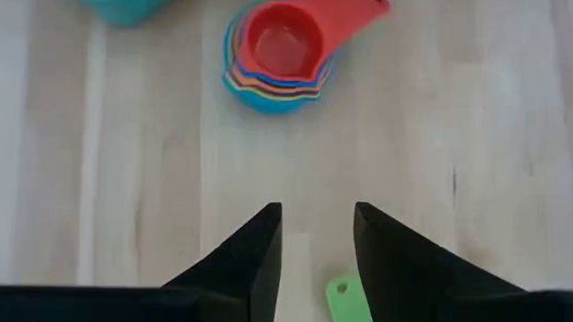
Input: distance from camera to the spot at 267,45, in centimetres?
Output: The distance from the camera to the spot at 267,45 is 27.0 cm.
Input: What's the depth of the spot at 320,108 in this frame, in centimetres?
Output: The range from the camera to the spot at 320,108 is 32.5 cm.
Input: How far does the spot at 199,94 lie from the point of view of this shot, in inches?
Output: From where the picture was taken, the spot at 199,94 is about 12.1 in away.
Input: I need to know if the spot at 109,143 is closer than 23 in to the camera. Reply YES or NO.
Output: YES
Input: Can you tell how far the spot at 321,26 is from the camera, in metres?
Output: The depth of the spot at 321,26 is 0.262 m.
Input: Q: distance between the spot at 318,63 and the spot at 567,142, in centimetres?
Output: The direct distance between the spot at 318,63 and the spot at 567,142 works out to 29.6 cm.
